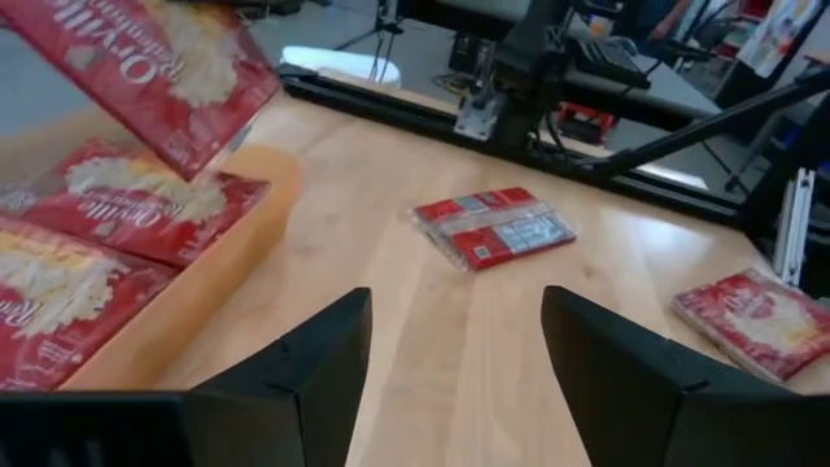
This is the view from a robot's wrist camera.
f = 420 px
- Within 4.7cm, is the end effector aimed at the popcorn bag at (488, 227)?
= nope
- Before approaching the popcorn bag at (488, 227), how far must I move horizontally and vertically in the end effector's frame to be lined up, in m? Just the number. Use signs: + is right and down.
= 0.060, 0.082
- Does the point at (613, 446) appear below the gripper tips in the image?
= yep
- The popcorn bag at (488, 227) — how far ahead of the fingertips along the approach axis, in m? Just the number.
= 0.313
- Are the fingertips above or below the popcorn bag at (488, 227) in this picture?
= below
